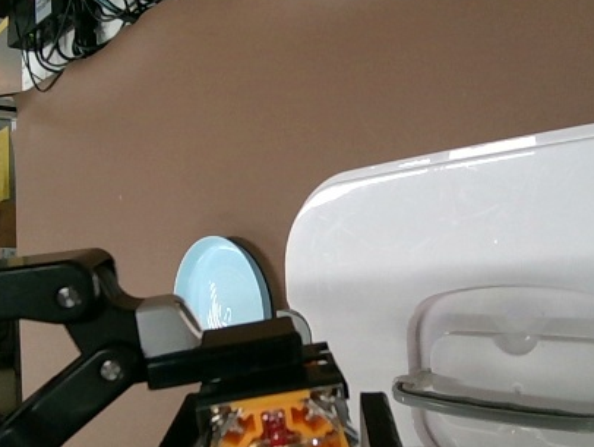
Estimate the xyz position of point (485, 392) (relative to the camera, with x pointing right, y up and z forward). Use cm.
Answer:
(9.4, -8.4, 27.8)

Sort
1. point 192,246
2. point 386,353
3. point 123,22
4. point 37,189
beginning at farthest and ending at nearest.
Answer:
point 37,189 → point 123,22 → point 192,246 → point 386,353

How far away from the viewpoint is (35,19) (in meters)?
1.052

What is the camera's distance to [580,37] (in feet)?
1.281

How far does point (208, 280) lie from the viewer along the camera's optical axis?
2.318 feet

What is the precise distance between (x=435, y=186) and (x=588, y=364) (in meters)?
0.115

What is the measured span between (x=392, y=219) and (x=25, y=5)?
102.4cm

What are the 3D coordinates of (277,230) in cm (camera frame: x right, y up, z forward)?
(-2.1, -0.8, 62.9)

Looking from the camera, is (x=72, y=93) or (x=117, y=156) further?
(x=72, y=93)

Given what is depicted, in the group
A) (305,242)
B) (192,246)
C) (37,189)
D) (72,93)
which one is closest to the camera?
(305,242)

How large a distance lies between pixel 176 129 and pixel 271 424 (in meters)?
0.693

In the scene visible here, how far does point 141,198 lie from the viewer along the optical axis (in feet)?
2.787

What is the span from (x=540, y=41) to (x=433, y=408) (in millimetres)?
292

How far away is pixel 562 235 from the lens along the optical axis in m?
0.254

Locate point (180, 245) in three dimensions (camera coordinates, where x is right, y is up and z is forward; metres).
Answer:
(-0.156, -0.029, 0.773)

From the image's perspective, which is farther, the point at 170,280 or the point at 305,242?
the point at 170,280

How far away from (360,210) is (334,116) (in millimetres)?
242

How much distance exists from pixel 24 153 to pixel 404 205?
1108 millimetres

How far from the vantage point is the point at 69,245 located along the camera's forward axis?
41.12 inches

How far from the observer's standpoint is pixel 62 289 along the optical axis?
13.7cm

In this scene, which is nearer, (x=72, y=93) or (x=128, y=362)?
(x=128, y=362)

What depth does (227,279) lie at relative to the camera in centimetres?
67.9

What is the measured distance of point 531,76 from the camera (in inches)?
16.42
